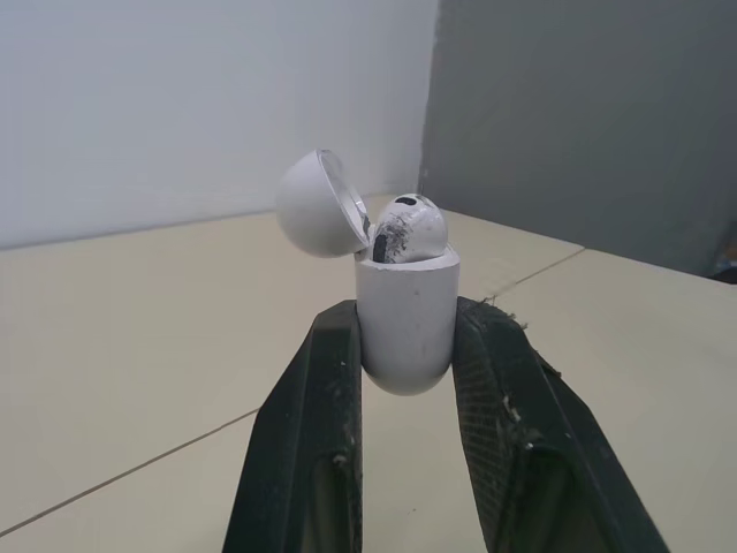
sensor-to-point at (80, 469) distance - 8.2 inches
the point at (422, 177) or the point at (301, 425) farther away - the point at (422, 177)
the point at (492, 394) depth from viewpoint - 2.6 inches
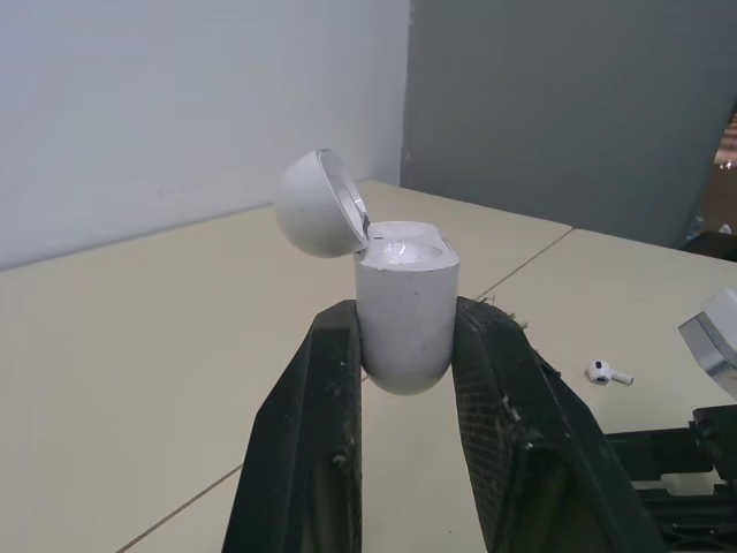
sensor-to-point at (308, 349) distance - 3.0 inches
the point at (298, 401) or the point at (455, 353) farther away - the point at (455, 353)
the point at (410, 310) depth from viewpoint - 3.2 inches
